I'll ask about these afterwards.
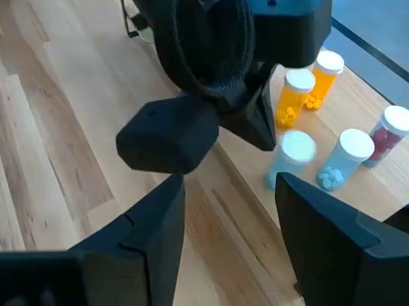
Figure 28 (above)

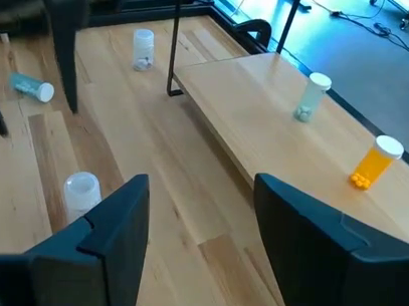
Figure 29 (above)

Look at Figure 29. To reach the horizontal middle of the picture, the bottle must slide left.
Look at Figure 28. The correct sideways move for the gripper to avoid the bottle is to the left.
